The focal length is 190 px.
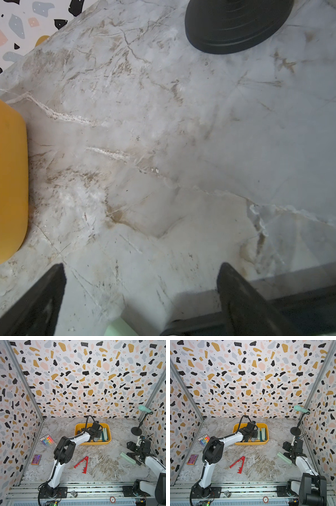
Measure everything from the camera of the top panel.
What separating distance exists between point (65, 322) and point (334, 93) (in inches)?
12.69

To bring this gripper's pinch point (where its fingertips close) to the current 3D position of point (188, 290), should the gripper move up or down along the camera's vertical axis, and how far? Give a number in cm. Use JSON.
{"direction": "down", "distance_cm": 4.7}

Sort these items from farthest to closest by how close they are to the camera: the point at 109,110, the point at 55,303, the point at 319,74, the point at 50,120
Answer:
the point at 50,120, the point at 109,110, the point at 319,74, the point at 55,303

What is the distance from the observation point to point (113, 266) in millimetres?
185

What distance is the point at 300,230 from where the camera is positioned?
0.160 meters

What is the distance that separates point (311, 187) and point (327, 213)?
20 mm

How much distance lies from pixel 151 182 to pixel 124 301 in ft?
0.358

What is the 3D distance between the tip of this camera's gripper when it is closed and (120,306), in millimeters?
111

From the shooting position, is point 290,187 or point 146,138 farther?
point 146,138

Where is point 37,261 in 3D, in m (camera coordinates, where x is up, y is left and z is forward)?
(-0.106, 0.159, 0.209)

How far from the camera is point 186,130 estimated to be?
209 millimetres

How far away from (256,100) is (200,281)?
16.6cm

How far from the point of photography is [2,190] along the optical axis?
0.188m

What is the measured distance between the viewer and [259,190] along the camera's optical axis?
0.175 m

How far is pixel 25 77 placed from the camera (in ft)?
1.087

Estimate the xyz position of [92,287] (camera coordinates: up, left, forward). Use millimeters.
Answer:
(-114, 78, 184)

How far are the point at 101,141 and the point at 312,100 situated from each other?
0.220m

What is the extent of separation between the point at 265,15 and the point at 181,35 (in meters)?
0.093

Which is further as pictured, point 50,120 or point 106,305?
point 50,120

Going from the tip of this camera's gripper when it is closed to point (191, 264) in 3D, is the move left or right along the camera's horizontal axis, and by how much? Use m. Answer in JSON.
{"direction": "right", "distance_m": 0.033}

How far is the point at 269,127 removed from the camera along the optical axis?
0.616 feet

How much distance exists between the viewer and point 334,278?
14.8 centimetres

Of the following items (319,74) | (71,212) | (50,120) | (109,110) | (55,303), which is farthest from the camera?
(50,120)

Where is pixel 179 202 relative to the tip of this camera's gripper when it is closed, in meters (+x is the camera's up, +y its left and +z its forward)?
(0.019, -0.023, 0.093)

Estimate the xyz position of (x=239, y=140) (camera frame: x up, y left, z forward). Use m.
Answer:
(0.025, -0.066, 0.191)

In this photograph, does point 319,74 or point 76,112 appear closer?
point 319,74

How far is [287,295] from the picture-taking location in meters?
0.150
